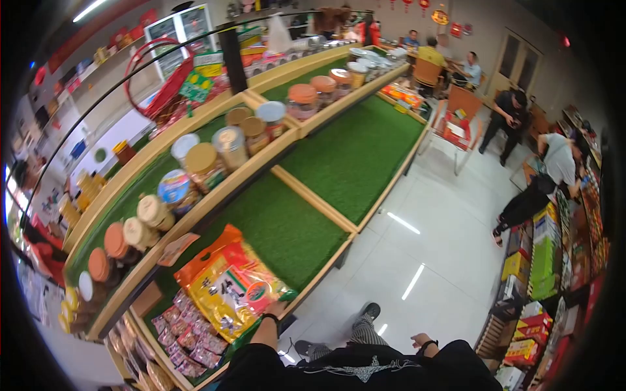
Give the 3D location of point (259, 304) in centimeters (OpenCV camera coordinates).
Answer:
(-20.9, 45.6, 69.3)

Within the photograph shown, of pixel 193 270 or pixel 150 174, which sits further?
pixel 193 270

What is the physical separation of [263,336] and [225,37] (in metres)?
0.985

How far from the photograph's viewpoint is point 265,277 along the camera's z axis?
74.6 cm

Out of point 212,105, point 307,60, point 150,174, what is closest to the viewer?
point 150,174

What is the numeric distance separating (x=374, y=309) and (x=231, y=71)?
1560 millimetres

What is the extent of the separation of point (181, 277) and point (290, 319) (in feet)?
1.916

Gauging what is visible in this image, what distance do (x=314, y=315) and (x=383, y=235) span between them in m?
0.862

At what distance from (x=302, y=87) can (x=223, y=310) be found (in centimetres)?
90.3

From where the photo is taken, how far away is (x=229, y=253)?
0.792 meters

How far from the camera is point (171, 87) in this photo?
622 millimetres

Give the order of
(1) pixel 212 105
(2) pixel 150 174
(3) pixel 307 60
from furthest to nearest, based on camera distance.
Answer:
(3) pixel 307 60
(1) pixel 212 105
(2) pixel 150 174

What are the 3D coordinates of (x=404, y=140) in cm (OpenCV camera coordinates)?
(68.5, -37.2, 131.7)

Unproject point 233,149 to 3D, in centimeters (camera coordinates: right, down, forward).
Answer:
(-20.5, -11.1, 49.5)

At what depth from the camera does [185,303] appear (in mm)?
649

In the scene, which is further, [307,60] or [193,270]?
[307,60]

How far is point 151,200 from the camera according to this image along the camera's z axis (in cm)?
36.9

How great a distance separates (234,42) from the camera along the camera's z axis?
0.567 metres

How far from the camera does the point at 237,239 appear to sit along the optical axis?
0.838 meters

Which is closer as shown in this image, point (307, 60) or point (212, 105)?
point (212, 105)

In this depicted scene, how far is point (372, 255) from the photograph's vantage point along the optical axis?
1.528m

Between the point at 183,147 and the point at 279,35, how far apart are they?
23.86 inches

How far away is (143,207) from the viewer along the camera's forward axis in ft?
1.143
